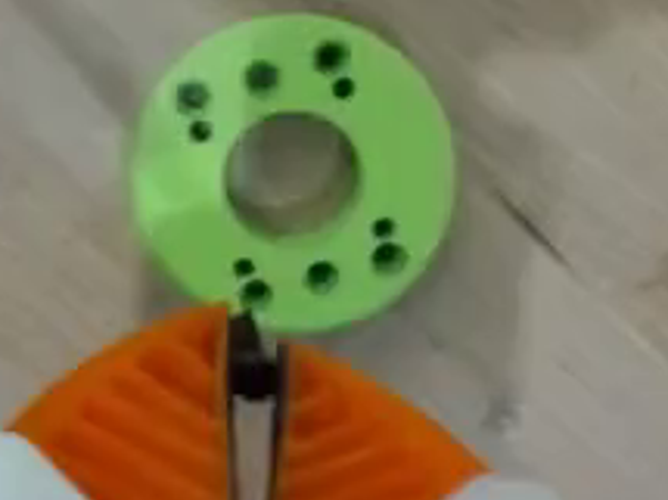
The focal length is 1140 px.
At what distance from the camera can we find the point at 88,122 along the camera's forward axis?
1.048 feet

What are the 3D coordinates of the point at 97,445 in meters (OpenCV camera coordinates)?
(-0.034, 0.028, 0.162)

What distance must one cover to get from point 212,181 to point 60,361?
0.076 metres

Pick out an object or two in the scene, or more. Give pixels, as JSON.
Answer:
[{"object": "thin dark screw", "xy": [256, 374]}]

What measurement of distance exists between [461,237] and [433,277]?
0.047ft

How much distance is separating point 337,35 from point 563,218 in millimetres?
89

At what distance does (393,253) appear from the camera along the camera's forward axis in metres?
0.324

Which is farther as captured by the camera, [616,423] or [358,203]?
[616,423]

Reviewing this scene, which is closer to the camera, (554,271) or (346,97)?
(346,97)

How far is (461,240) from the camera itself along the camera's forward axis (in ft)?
1.108

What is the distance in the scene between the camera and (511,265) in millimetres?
341

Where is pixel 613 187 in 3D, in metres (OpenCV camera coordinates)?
(0.080, -0.018, 0.339)

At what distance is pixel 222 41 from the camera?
0.981ft

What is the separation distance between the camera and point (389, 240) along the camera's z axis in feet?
1.033

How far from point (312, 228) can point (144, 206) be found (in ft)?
0.156

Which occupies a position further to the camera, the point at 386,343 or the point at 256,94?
the point at 386,343

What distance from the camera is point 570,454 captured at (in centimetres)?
35.6

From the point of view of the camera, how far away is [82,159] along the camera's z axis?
32.2 cm
